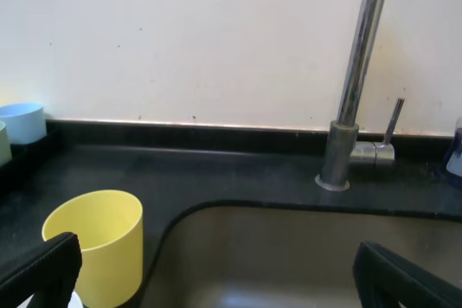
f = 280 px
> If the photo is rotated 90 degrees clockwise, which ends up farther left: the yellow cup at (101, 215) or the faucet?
The yellow cup.
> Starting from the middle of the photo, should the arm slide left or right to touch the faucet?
Right.
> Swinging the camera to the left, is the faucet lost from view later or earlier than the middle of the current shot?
Earlier.
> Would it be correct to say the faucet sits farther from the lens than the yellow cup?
Yes.
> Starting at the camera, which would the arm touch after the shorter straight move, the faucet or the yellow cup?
The yellow cup.
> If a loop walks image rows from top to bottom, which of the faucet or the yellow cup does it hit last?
The yellow cup.
